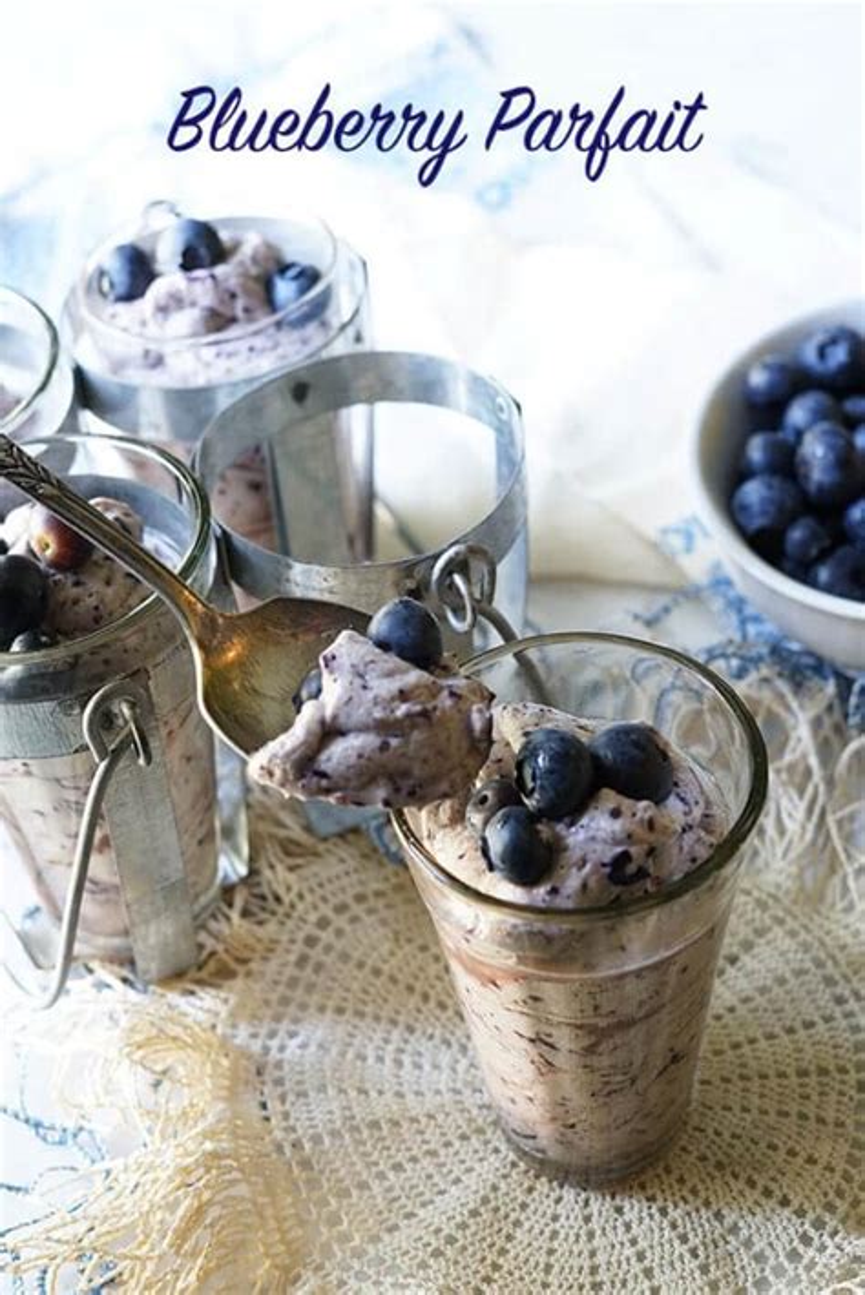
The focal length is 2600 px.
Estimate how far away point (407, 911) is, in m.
0.569
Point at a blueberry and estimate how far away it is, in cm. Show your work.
Position in the image: (553, 772)
Edges: (546, 728), (562, 818)
Span in the image = √((562 - 546)² + (818 - 728)²) = 91 px
Real span ≈ 1.6 cm
Distance from the camera = focal length · real span / span in the image = 2600 · 1.6 / 91 = 45.7 cm
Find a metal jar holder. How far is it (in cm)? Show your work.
Position in the image: (373, 579)
Edges: (223, 411), (522, 568)
Span in the image = √((522 - 223)² + (568 - 411)²) = 338 px
Real span ≈ 7.5 cm
Distance from the camera = focal length · real span / span in the image = 2600 · 7.5 / 338 = 57.7 cm
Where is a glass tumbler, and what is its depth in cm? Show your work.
Position in the image: (619, 962)
Edges: (570, 1175), (635, 644)
Span in the image = √((635 - 570)² + (1175 - 644)²) = 535 px
Real span ≈ 10.1 cm
Distance from the camera = focal length · real span / span in the image = 2600 · 10.1 / 535 = 49.1 cm
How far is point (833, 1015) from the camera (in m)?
0.534
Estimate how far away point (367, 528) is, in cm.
65.9
